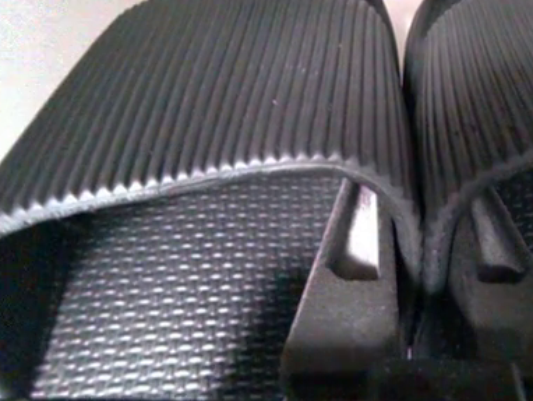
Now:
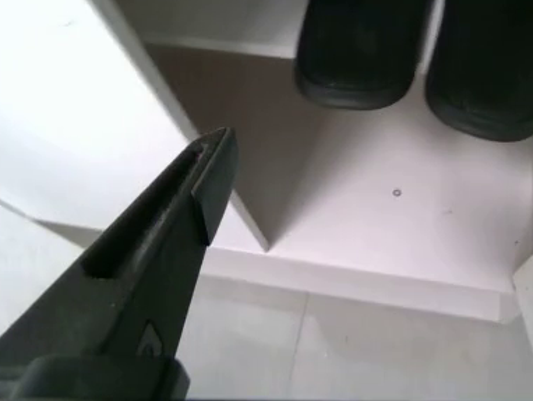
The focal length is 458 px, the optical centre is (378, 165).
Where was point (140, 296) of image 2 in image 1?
on the gripper
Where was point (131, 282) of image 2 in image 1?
on the gripper
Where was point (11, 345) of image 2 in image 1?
on the gripper
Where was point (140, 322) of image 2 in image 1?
on the gripper
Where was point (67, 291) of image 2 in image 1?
on the gripper
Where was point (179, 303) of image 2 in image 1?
on the gripper
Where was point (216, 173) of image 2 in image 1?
on the gripper
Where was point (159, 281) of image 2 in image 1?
on the gripper
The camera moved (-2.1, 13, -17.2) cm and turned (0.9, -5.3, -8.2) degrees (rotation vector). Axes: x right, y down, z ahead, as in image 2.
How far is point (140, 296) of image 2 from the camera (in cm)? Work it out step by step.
Match in image 1: it moves with the camera, so can't triangulate
Estimated depth ≈ 7.5 cm
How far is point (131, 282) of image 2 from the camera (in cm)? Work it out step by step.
Match in image 1: it moves with the camera, so can't triangulate
Estimated depth ≈ 7.3 cm
